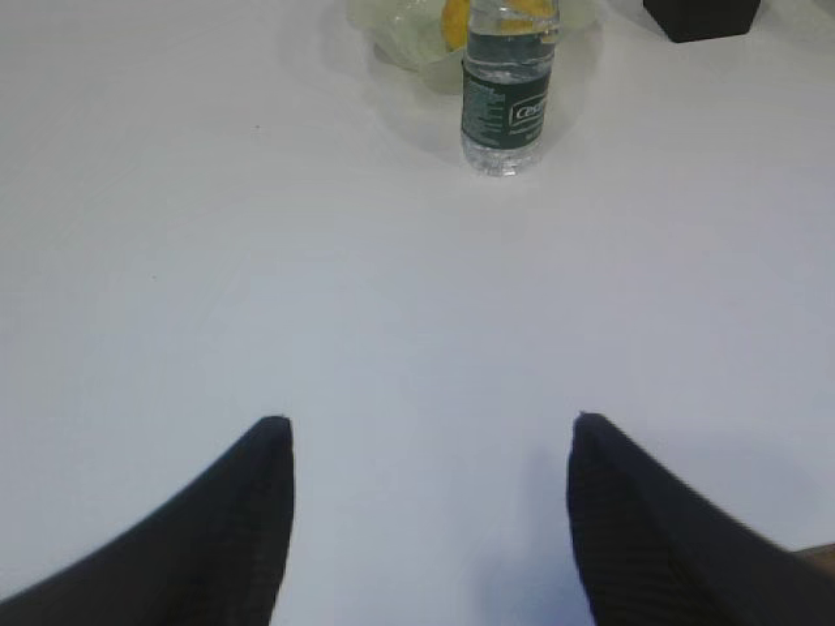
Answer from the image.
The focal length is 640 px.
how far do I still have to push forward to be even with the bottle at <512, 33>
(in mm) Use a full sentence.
Projected onto the approach axis, the distance from the fingertips to the bottle at <512, 33> comes to 328 mm.
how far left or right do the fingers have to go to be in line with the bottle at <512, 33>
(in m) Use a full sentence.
Measured left/right from the fingertips, the bottle at <512, 33> sits 0.053 m to the right.
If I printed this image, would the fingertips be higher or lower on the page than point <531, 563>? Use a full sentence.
In the image, the fingertips appear higher than point <531, 563>.
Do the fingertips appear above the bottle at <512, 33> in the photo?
No.
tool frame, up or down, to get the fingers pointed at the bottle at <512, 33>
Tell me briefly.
The gripper should go up.
